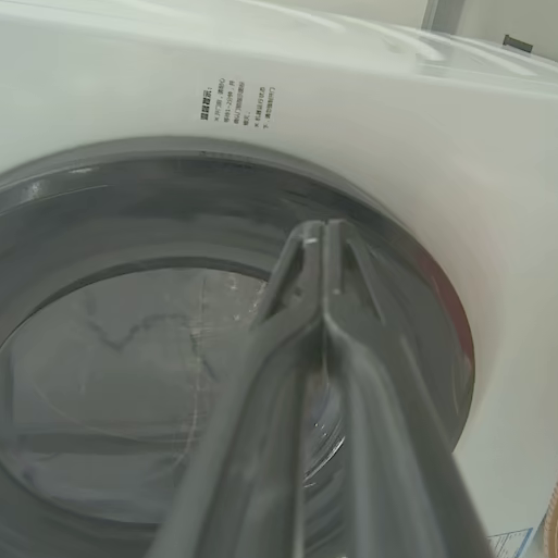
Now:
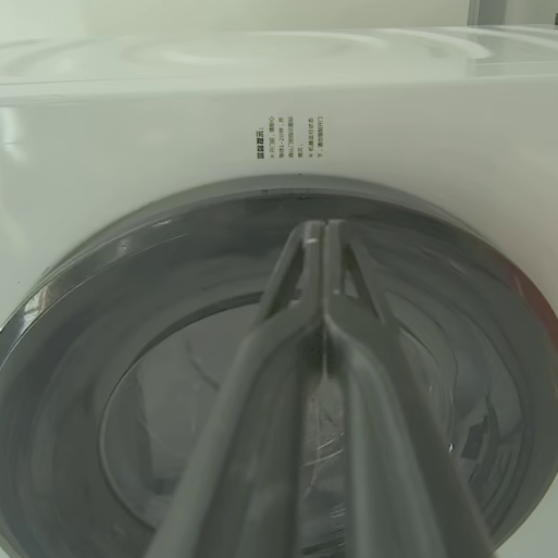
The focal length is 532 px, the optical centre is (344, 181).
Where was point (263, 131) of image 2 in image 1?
[211, 91]
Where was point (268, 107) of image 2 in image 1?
[218, 68]
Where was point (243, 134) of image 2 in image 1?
[187, 91]
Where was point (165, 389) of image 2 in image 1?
[60, 346]
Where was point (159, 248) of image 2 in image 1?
[78, 196]
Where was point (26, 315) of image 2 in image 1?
out of view
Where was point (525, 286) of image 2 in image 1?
[442, 286]
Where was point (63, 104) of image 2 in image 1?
out of view
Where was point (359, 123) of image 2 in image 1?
[308, 101]
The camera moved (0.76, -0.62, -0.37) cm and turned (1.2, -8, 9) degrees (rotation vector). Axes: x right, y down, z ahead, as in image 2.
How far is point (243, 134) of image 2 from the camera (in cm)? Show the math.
Same point in image 1: (187, 91)
Lens distortion: small
Corrected for the turn = (187, 91) rotated by (-1.2, 8, -9) degrees = (254, 124)
Shift in x = 254 - 243 = 11 px
Pixels from centre = 254 - 344 = -90 px
Depth = (focal length * move right - pixels from centre * move ahead) / shift = (532 * 0.76 - (-90) * (-0.37)) / 11 = (404.32 - 33.3) / 11 = 371.02 / 11 = 33.7 cm
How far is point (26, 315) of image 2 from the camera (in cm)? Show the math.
Same point in image 1: out of view, so can't triangulate
Depth by eye: about 35.2 cm
